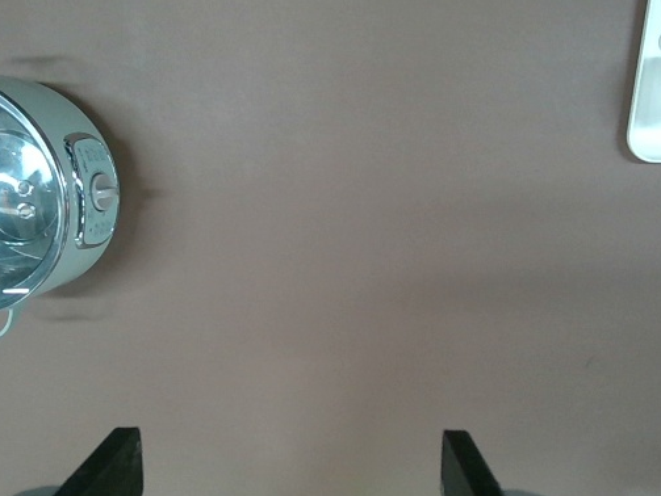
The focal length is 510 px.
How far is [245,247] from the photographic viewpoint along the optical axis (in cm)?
63.4

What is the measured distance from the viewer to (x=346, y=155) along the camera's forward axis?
60.8 cm

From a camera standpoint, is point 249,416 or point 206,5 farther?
point 249,416

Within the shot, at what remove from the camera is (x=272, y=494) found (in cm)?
70.3

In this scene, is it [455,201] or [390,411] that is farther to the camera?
[390,411]

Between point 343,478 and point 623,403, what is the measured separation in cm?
38.5

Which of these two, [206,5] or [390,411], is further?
[390,411]

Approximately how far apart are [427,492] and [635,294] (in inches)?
14.90

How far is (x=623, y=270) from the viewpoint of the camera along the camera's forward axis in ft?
2.055

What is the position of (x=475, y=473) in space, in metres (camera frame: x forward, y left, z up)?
(0.122, -0.035, -0.055)

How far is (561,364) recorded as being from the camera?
25.70 inches

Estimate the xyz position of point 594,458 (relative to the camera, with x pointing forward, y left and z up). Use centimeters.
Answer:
(67.8, -35.7, -28.5)

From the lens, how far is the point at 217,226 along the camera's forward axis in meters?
0.630

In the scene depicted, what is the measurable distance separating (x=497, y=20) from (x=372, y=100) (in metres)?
0.162

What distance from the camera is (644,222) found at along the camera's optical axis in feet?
2.014

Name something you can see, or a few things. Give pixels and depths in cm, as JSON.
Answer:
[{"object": "tray", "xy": [659, 129], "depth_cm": 58.8}]

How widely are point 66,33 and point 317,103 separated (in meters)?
0.302

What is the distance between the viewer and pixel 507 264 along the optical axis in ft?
2.063
